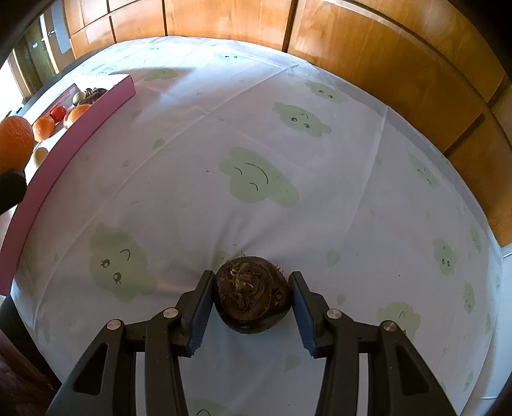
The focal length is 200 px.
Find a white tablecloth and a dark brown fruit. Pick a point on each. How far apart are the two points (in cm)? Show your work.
White tablecloth: at (256, 179), depth: about 15.0 cm
Dark brown fruit: at (253, 298), depth: about 9.6 cm
Offset in the image plane: about 7.2 cm
Depth offset = 15.0 - 9.6 = 5.4 cm
Distance = sqrt(offset in the image plane^2 + depth offset^2) = sqrt(7.2^2 + 5.4^2) = 9.0 cm
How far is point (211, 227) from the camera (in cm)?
13.2
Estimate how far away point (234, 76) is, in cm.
20.6
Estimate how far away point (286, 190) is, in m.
0.150
